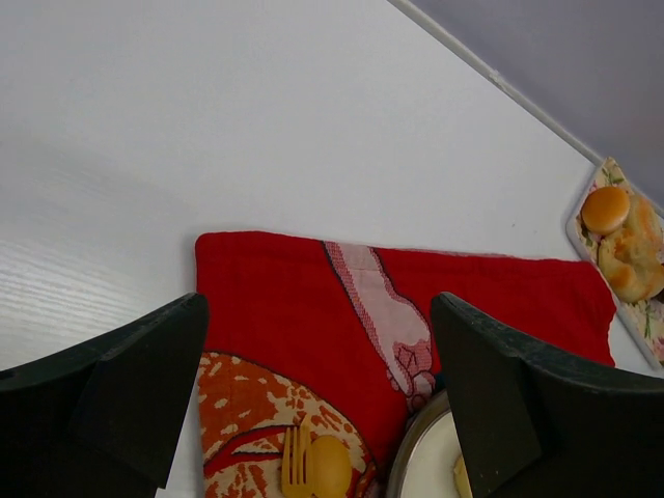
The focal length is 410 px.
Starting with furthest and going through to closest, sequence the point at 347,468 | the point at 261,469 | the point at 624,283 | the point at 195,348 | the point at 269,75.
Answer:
1. the point at 624,283
2. the point at 269,75
3. the point at 347,468
4. the point at 261,469
5. the point at 195,348

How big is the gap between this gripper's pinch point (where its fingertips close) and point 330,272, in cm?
19.5

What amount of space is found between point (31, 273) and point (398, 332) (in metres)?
0.28

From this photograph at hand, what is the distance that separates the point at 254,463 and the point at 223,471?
22mm

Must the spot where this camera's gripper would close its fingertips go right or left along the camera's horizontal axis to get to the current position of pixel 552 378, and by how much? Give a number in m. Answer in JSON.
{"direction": "right", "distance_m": 0.044}

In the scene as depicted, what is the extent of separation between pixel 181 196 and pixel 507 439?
10.77 inches

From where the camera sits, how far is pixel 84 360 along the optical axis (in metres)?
0.08

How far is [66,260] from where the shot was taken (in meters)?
0.25

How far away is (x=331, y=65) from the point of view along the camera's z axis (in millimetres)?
405

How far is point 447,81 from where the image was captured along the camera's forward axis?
49.8 cm

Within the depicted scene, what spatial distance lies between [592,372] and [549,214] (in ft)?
1.79

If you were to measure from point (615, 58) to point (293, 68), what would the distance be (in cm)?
43.6

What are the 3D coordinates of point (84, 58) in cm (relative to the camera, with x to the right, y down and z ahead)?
(-17.7, -13.9, 28.4)

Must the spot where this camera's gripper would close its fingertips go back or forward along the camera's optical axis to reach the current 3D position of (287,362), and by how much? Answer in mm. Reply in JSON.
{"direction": "forward", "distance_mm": 158}

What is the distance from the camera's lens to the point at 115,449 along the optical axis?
3.46 inches

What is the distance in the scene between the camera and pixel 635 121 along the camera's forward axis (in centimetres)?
60.6

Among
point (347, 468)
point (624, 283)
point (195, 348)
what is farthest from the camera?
point (624, 283)

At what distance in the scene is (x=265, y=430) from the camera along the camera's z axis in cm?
28.9

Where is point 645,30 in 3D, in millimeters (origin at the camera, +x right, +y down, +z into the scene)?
(372, -268, 482)

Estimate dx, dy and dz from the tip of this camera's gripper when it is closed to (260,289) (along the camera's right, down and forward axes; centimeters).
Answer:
(-5.0, 1.0, 15.8)

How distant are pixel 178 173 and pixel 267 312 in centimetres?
12.3

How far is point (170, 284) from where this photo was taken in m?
0.28

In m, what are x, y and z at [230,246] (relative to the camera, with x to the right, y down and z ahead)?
(-0.077, -0.006, 0.301)

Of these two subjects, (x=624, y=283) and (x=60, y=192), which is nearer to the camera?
(x=60, y=192)

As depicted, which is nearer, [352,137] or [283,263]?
[283,263]

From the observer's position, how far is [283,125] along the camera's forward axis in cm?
35.9

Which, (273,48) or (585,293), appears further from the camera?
(585,293)
